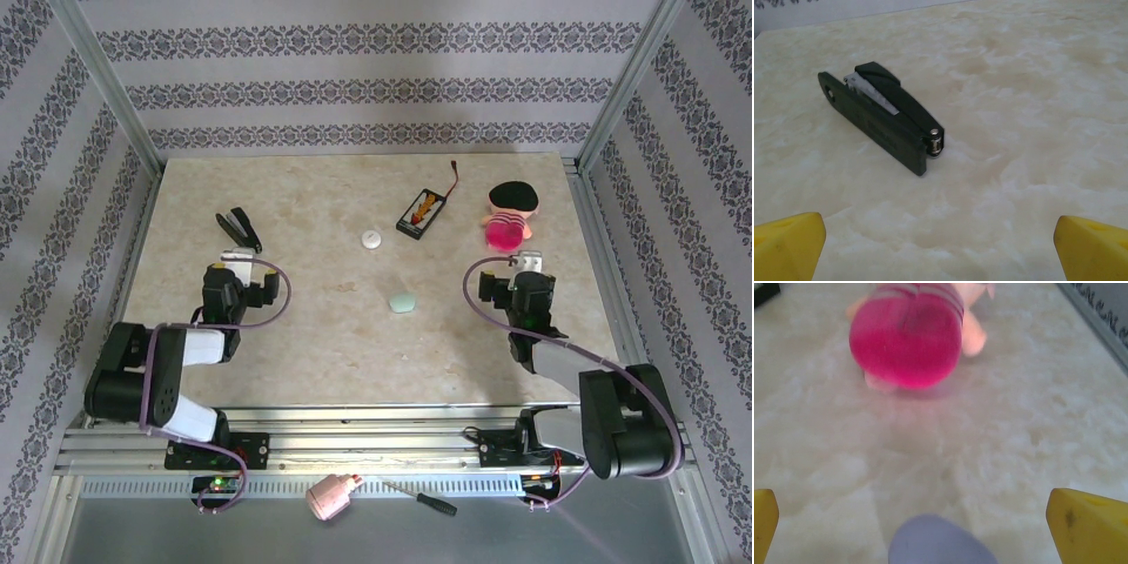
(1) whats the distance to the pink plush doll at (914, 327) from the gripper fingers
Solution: 12.1cm
